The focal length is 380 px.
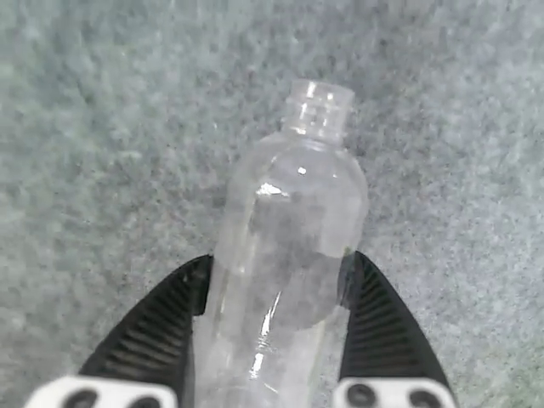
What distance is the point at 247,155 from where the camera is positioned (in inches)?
5.17

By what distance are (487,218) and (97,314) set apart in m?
0.154

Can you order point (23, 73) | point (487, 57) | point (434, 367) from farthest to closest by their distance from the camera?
point (487, 57)
point (23, 73)
point (434, 367)

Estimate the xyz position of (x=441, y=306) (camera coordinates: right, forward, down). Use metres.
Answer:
(0.069, 0.163, 0.043)

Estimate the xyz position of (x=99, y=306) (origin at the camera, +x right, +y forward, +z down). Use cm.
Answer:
(-6.2, 13.1, 3.5)

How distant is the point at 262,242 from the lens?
5.10 inches

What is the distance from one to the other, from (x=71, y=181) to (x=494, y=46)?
15.9cm

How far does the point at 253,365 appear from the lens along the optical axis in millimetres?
139

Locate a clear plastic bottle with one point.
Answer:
(293,230)

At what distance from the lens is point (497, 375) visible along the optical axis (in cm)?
17.7

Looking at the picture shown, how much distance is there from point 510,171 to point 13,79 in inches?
7.17

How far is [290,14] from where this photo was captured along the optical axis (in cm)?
13.2

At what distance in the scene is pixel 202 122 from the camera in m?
0.130

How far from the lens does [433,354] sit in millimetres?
86

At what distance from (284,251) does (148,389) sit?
0.214ft

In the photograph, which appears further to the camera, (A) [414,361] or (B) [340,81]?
(B) [340,81]

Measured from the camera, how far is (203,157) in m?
0.130
